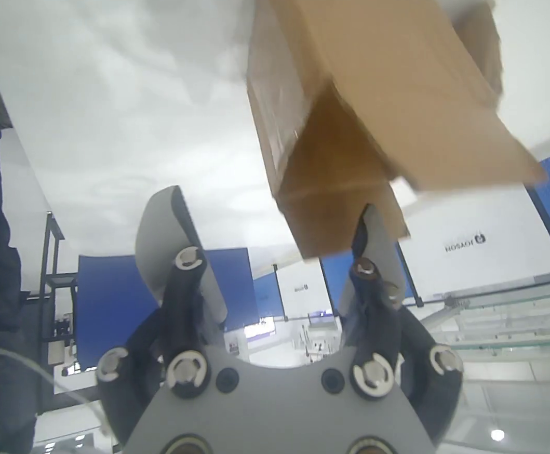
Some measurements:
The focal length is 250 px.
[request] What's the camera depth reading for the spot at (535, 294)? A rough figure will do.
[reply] 339 centimeters
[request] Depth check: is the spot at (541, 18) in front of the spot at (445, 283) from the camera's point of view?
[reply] yep
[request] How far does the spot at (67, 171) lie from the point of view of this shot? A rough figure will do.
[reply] 20 centimeters
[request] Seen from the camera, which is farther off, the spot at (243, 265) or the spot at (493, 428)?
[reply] the spot at (493, 428)
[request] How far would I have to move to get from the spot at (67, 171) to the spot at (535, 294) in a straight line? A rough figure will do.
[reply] 526 centimeters
